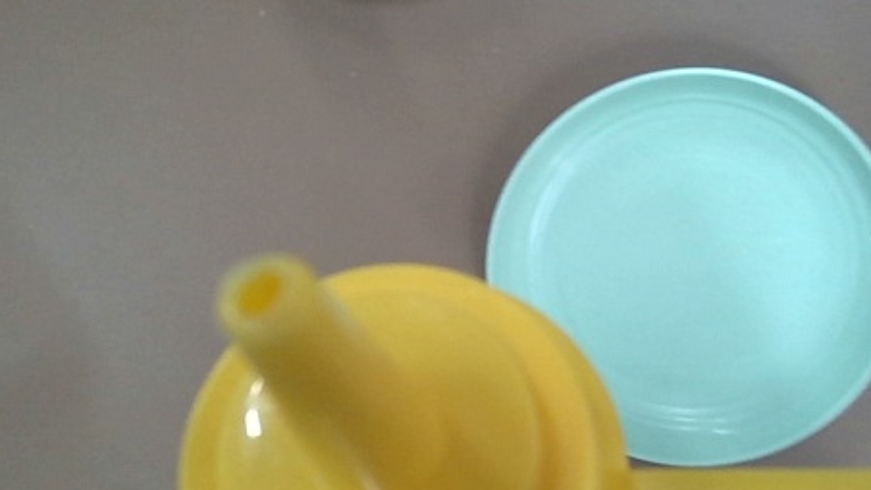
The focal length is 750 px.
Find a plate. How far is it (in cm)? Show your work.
Pixel: (698, 222)
Edge pixels: (584, 101), (841, 411)
Span in the image = √((841 − 584)² + (411 − 101)²) = 403 px
Physical span ≈ 19.5 cm
Depth = focal length × physical span ÷ span in the image = 750 × 19.5 ÷ 403 = 36.3 cm
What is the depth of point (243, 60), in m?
0.41
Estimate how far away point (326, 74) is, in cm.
39.9
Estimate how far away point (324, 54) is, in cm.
39.6
